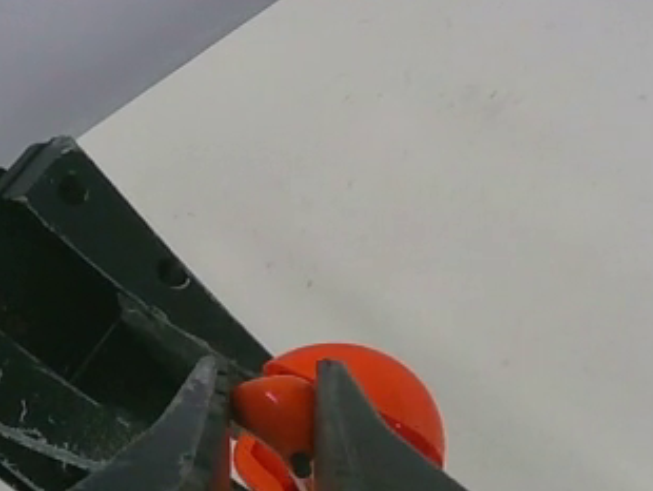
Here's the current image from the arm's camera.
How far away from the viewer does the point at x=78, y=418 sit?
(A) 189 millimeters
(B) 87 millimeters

A

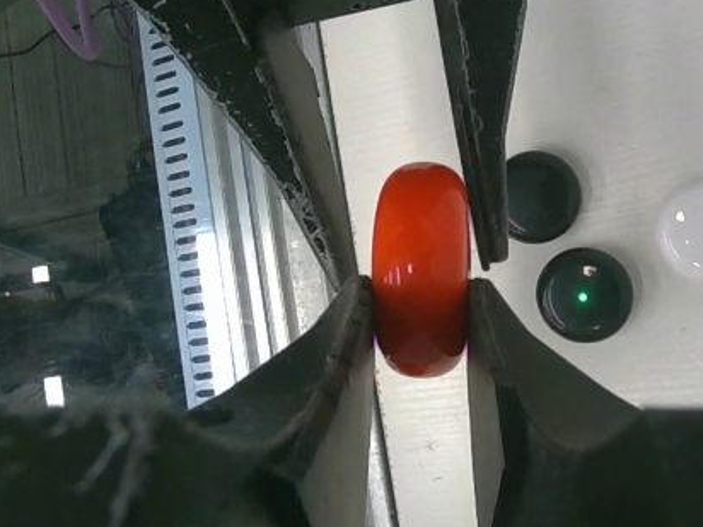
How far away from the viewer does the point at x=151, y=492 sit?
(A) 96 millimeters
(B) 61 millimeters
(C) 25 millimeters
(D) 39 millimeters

D

